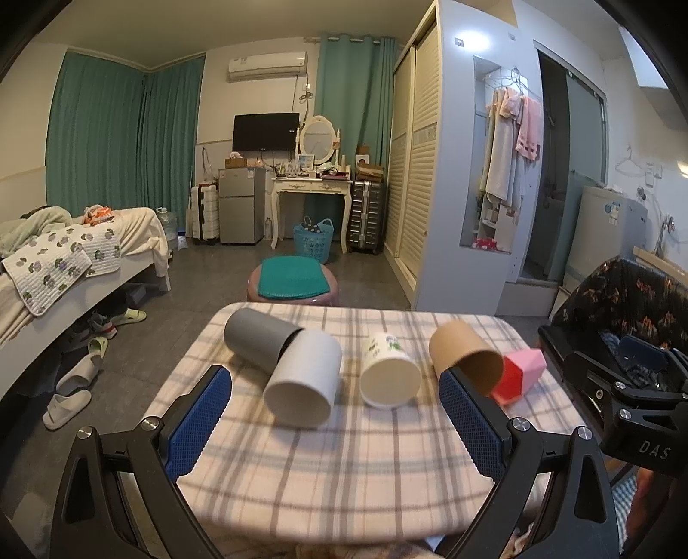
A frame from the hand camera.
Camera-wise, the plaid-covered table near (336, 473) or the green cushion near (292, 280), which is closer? The plaid-covered table
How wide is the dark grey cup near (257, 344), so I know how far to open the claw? 68 mm
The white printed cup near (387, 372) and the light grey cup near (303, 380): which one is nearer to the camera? The light grey cup
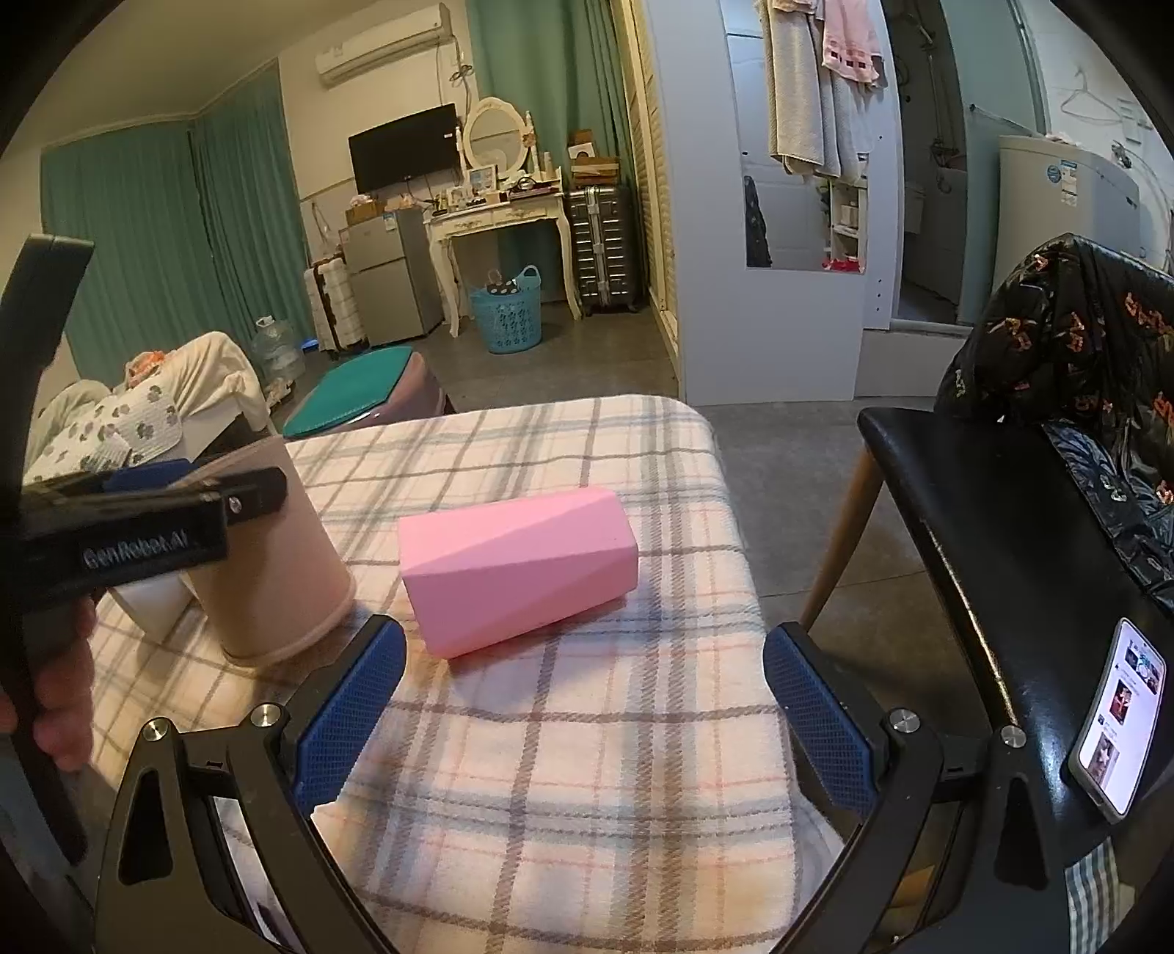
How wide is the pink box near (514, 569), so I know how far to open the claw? 56 mm
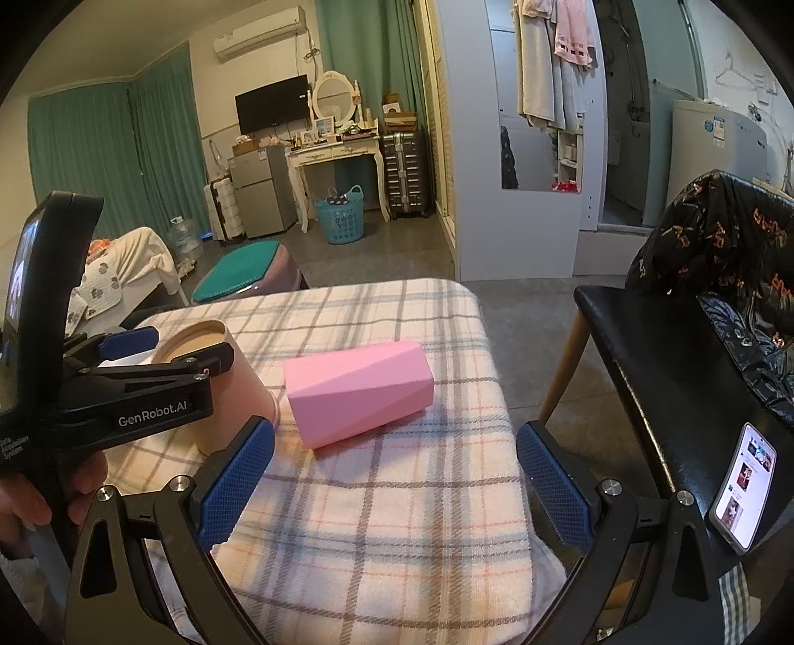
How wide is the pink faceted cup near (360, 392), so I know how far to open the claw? 57 mm
